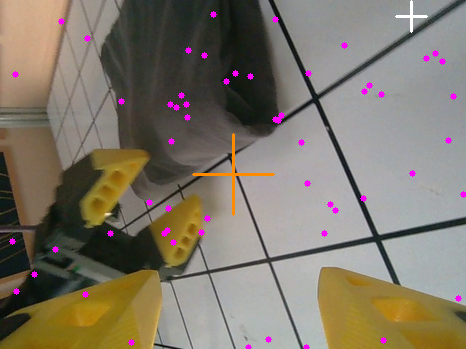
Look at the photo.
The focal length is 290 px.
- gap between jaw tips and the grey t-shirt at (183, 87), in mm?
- Estimated at 146 mm.
